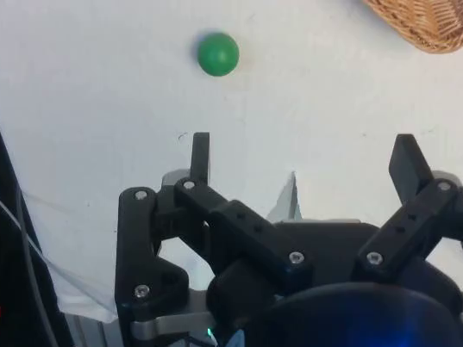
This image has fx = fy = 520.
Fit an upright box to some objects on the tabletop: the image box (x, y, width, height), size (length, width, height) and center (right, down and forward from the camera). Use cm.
green ball: [197, 33, 42, 44]; [3.8, 3.7, 4.2]; [-1.3, -12.9, 55.5] cm

